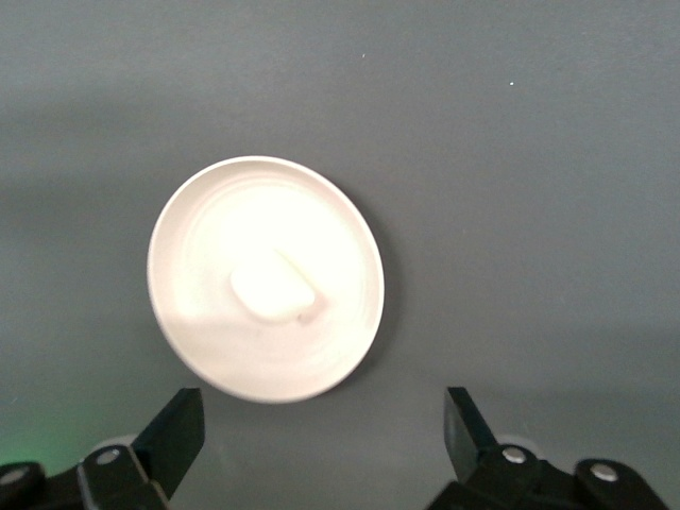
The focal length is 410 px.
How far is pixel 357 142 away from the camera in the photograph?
319 millimetres

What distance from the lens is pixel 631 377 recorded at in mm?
309

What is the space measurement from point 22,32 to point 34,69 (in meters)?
0.03

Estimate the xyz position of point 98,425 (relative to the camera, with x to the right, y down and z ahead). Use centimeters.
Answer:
(-24.8, 17.1, 41.2)

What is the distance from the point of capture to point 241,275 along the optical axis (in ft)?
1.03

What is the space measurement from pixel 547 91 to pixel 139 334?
0.40 meters

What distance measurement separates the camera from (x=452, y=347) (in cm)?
33.1

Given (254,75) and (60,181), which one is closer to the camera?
(254,75)

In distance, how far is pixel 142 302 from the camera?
1.243 feet

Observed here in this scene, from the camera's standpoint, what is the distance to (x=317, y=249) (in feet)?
1.09

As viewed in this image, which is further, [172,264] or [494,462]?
[172,264]

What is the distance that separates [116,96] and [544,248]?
0.37 m

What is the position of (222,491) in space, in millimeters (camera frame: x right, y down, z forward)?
(-117, 229, 397)

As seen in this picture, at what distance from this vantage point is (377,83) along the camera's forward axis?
1.010 ft

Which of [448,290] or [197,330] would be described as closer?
[448,290]

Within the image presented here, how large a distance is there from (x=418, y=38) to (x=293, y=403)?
12.36 inches

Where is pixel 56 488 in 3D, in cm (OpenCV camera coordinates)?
(-7.0, 5.7, 10.0)

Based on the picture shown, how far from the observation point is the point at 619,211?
0.29m

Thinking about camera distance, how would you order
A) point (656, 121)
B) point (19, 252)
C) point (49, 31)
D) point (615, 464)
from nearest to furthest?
point (615, 464)
point (656, 121)
point (49, 31)
point (19, 252)

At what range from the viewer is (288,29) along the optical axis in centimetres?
31.3

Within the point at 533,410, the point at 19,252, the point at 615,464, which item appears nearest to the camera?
the point at 615,464

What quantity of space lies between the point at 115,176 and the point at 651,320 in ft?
1.47

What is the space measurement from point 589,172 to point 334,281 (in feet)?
0.67
